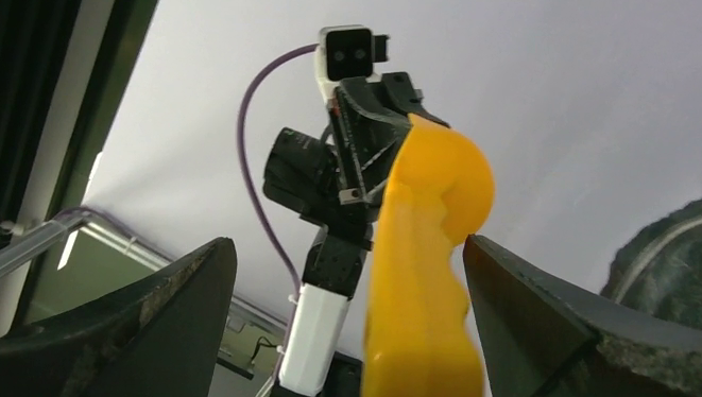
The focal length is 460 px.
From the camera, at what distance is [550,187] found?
2.519 feet

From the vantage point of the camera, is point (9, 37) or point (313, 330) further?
point (9, 37)

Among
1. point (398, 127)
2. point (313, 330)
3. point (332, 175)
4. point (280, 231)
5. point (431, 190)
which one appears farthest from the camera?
point (280, 231)

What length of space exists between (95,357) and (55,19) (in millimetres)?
2466

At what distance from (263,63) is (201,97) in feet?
0.434

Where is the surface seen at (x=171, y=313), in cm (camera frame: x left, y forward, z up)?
(3.7, 9.6, -2.4)

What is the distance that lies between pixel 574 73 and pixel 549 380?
2.345 ft

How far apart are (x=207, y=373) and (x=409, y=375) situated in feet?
0.188

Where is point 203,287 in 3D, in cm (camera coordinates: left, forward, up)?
(3.7, 11.6, -2.2)

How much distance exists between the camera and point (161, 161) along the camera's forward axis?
2.824ft

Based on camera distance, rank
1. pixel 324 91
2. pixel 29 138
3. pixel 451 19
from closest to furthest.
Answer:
pixel 324 91 < pixel 451 19 < pixel 29 138

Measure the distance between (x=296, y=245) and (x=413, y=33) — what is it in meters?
0.440

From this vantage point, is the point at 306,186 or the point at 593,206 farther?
the point at 593,206

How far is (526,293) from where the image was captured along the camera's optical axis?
0.097 metres

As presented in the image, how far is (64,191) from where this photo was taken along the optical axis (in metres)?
2.530

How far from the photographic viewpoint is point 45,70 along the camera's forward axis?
2.129m

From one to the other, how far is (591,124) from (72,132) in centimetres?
245.8

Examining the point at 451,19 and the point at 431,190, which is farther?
the point at 451,19

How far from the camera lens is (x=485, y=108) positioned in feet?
2.407

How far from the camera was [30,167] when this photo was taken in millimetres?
2460

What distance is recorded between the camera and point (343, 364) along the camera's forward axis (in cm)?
61.1

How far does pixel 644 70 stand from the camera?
0.676 metres

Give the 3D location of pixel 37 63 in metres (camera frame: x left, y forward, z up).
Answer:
(1.452, 2.094, 0.627)
